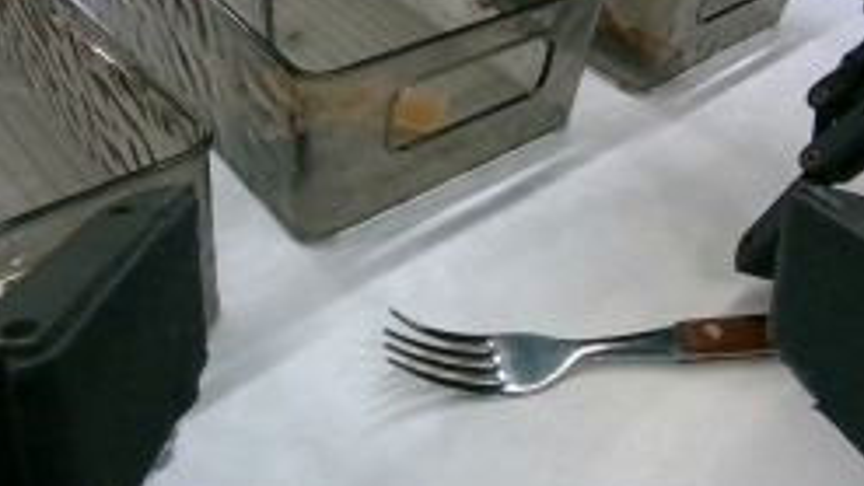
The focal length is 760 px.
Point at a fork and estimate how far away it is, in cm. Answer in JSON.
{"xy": [529, 358], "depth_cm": 25.4}
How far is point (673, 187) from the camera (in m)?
0.334
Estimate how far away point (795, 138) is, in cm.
37.5
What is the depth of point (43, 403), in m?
0.063
